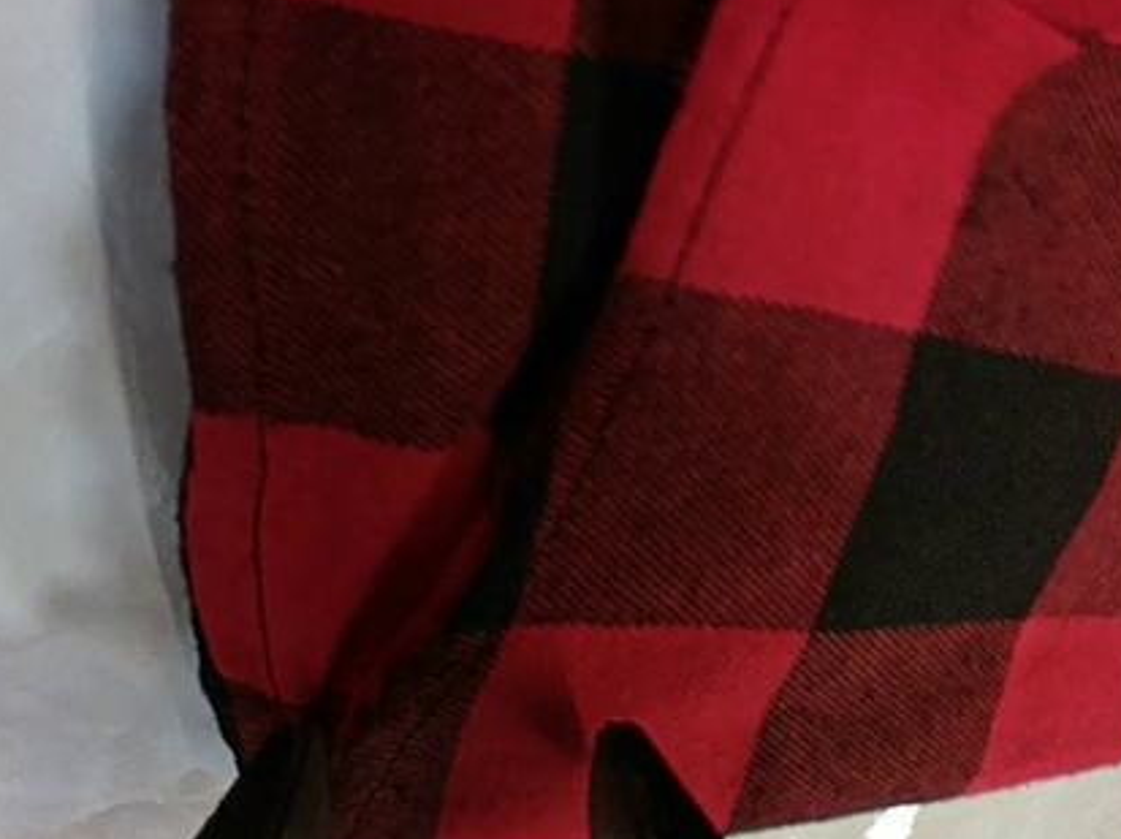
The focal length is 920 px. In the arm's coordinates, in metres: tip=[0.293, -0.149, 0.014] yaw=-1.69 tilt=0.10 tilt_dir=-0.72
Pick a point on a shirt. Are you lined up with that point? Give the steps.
Shirt: at (815, 332)
Going straight down, the gripper lands at: (454, 728)
Error right in the picture ≈ 0.037 m
Error up in the picture ≈ 0.047 m
Picture right, in the arm's axes = (cos(yaw), sin(yaw)) = (cos(-1.69), sin(-1.69)) = (-0.119, -0.993)
Picture up, in the arm's axes = (-sin(yaw), cos(yaw)) = (0.993, -0.119)
Move = error right × picture right + error up × picture up = 0.037 × (-0.119, -0.993) + 0.047 × (0.993, -0.119) = (0.042, -0.042) m
Target = tip + move = (0.293, -0.149) + (0.042, -0.042) = (0.335, -0.191) m
Distance to move = √(0.042² + (-0.042)²) = 0.059 m
Lined up (within 0.02 m)? 0.059 ≥ 0.02, so no
